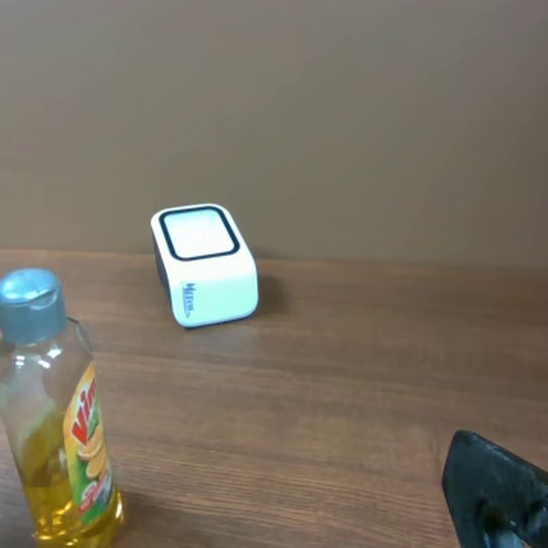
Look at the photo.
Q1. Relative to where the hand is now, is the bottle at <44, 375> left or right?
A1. Left

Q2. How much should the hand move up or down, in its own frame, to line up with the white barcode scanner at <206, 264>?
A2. Down 12.2 centimeters

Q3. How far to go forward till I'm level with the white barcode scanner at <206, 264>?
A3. 37.1 centimeters

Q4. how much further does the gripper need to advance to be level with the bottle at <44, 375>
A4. 11.4 centimeters

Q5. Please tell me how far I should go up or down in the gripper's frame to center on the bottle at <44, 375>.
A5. Down 6.6 centimeters

